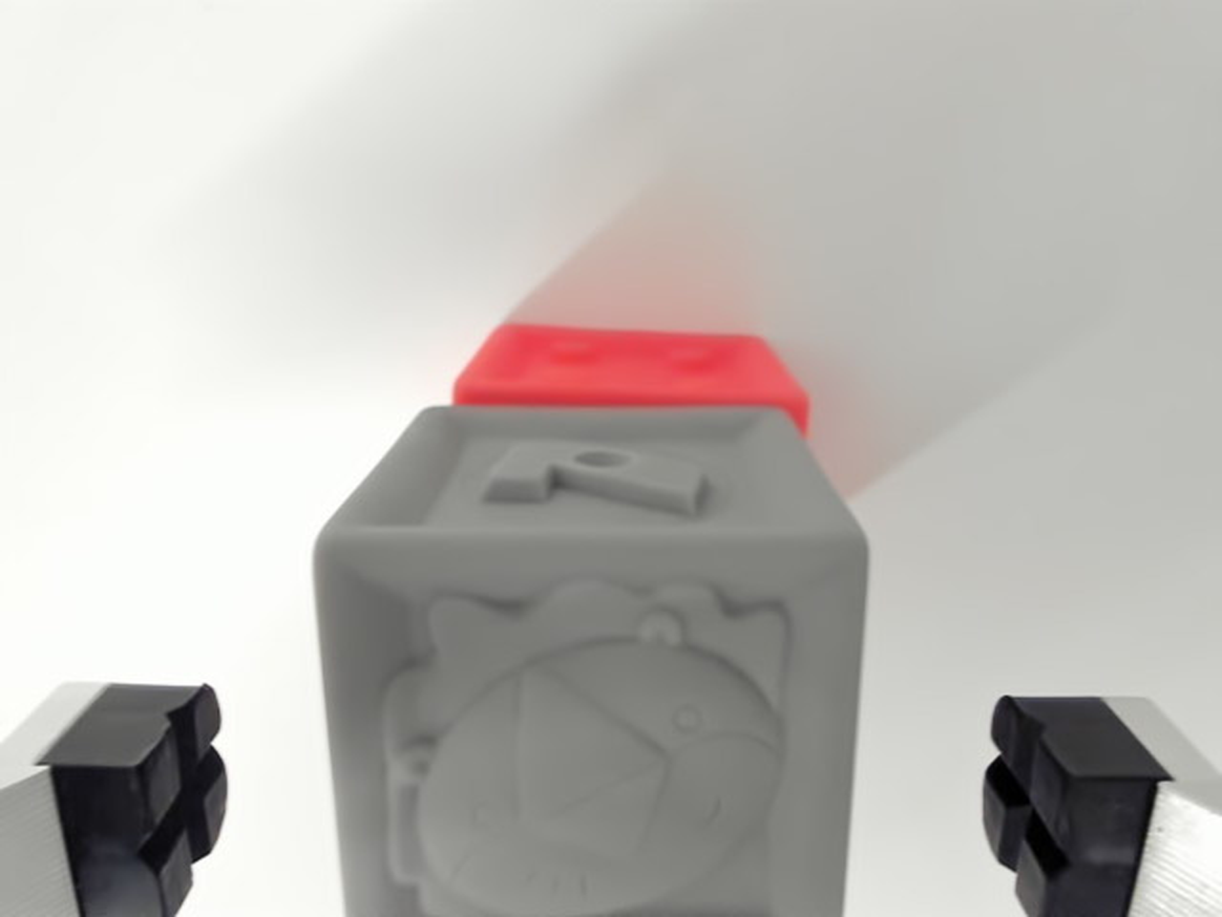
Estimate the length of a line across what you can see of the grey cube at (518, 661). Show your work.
Physical span: about 5.4 cm
Endpoints: (323, 661), (860, 661)
Apparent span = 860 - 323 = 537 px
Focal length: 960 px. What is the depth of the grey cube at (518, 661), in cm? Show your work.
Distance = focal length * physical span / apparent span = 960 * 5.4 / 537 = 9.7 cm
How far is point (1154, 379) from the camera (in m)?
0.197
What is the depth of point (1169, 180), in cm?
18.6
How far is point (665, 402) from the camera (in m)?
0.149
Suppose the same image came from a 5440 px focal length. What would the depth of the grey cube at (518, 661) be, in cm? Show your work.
Distance = focal length * physical span / apparent span = 5440 * 5.4 / 537 = 54.7 cm
